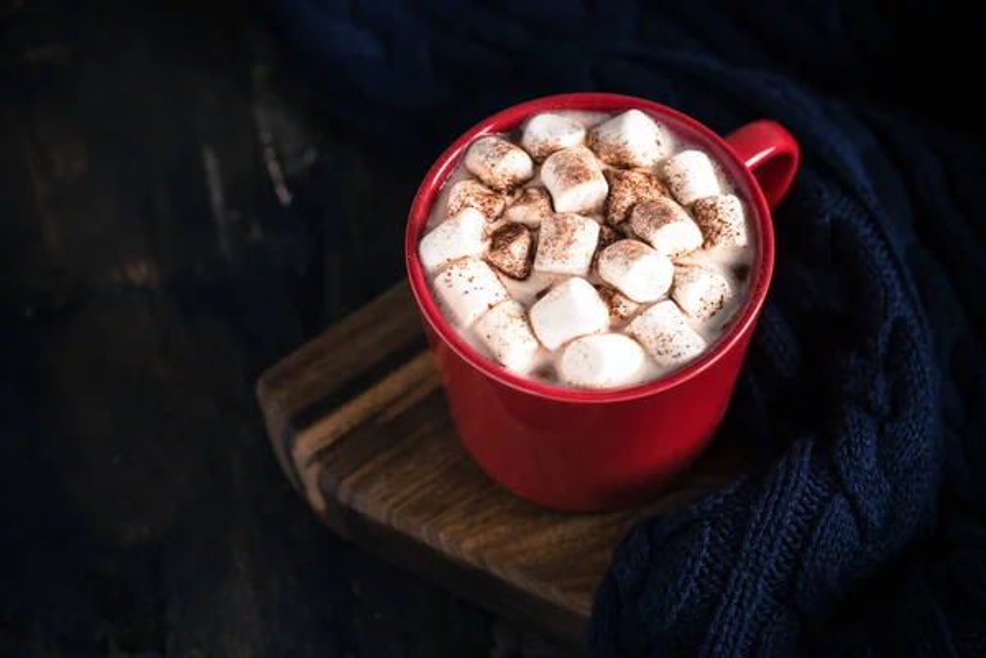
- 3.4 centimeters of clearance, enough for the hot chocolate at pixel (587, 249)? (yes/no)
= No.
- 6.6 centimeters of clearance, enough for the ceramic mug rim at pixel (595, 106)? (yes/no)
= No.
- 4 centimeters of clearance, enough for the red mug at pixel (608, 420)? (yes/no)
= No.
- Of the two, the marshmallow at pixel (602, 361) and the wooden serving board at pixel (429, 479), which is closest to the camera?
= marshmallow
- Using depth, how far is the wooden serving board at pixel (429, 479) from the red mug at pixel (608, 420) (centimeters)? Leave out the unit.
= 8.8
